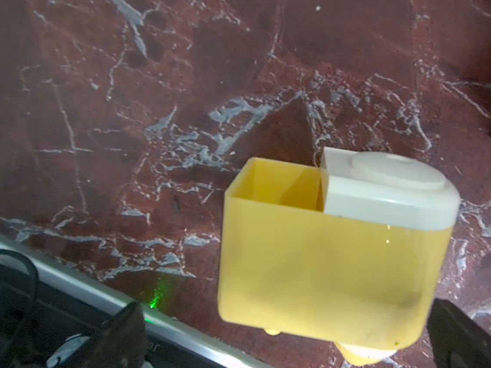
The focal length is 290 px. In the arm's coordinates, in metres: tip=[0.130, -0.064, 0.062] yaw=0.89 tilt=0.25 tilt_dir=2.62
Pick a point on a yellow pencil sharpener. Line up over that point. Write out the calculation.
Yellow pencil sharpener: at (336, 236)
Going straight down, the gripper lands at: (289, 294)
Offset right in the picture ≈ 0.015 m
Offset up in the picture ≈ 0.021 m
Picture right, in the arm's axes = (cos(yaw), sin(yaw)) = (cos(0.89), sin(0.89)) = (0.629, 0.777)
Picture up, in the arm's axes = (-sin(yaw), cos(yaw)) = (-0.777, 0.629)
Move = offset right * picture right + offset up * picture up = 0.015 * (0.629, 0.777) + 0.021 * (-0.777, 0.629) = (-0.007, 0.025) m
New position = tip + move = (0.130, -0.064) + (-0.007, 0.025) = (0.123, -0.039) m
Length of the move = sqrt((-0.007)^2 + 0.025^2) = 0.026 m
Lined up to begin with (within 0.02 m)? 0.026 >= 0.02, so no
